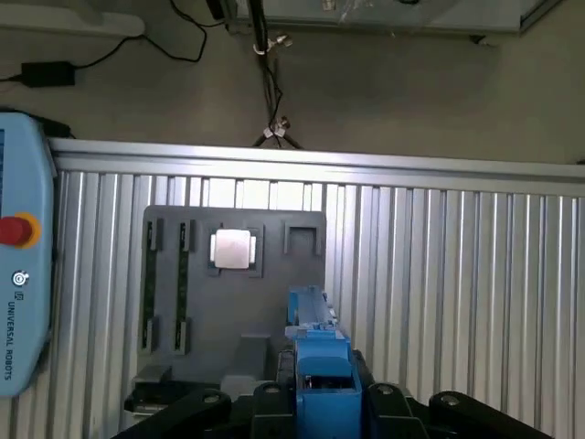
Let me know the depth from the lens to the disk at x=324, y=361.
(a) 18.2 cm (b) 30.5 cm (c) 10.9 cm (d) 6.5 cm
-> (c)
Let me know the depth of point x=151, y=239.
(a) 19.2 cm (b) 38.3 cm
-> (b)
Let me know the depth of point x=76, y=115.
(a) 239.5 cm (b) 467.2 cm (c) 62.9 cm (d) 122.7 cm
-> (d)
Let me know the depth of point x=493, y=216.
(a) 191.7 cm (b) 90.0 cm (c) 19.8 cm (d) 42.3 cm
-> (d)
